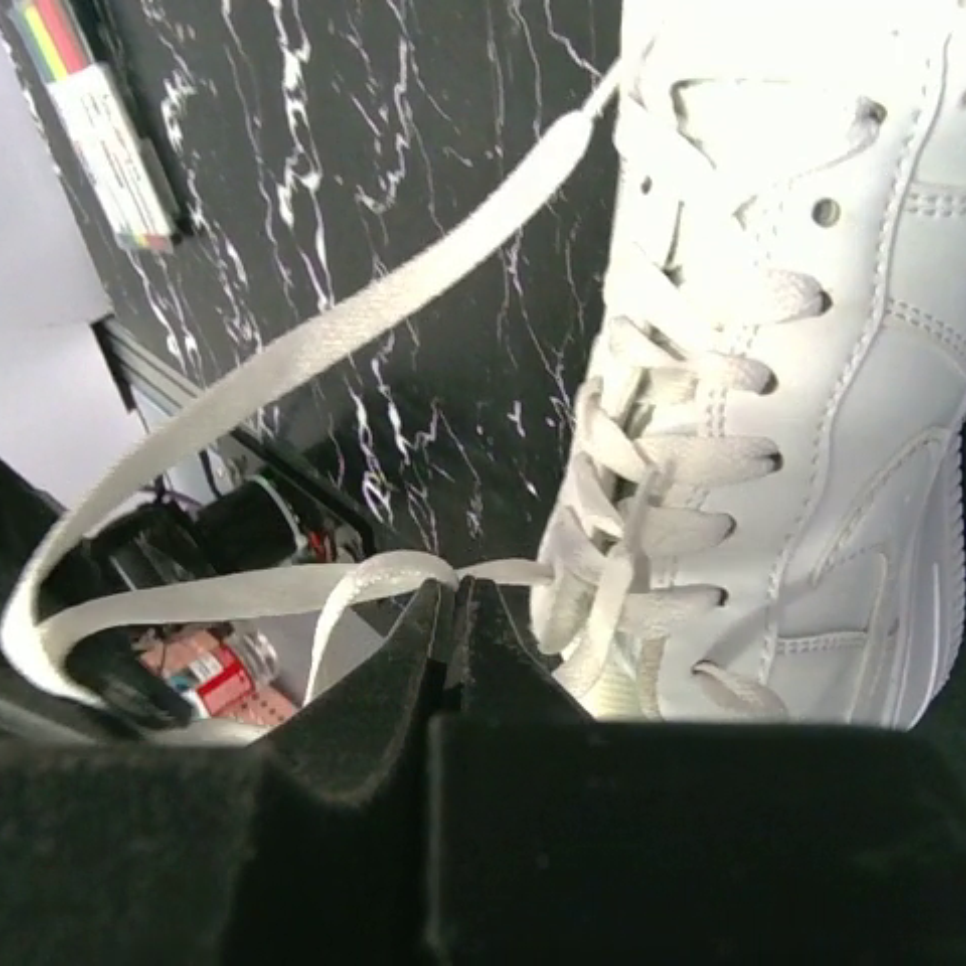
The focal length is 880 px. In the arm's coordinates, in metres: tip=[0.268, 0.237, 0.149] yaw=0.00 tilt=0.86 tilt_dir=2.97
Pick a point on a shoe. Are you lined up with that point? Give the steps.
Shoe: at (866, 141)
Where the gripper would land if it went straight down: (584, 511)
Gap right in the image ≈ 0.021 m
Gap up in the image ≈ 0.068 m
Image right, in the arm's axes = (cos(yaw), sin(yaw)) = (cos(0.00), sin(0.00)) = (1.000, 0.000)
Image up, in the arm's axes = (-sin(yaw), cos(yaw)) = (0.000, 1.000)
Move = gap right · image right + gap up · image up = 0.021 · (1.000, 0.000) + 0.068 · (0.000, 1.000) = (0.021, 0.068) m
Target = tip + move = (0.268, 0.237) + (0.021, 0.068) = (0.289, 0.305) m
Length of the move = √(0.021² + 0.068²) = 0.071 m
Lined up (within 0.02 m)? 0.071 ≥ 0.02, so no
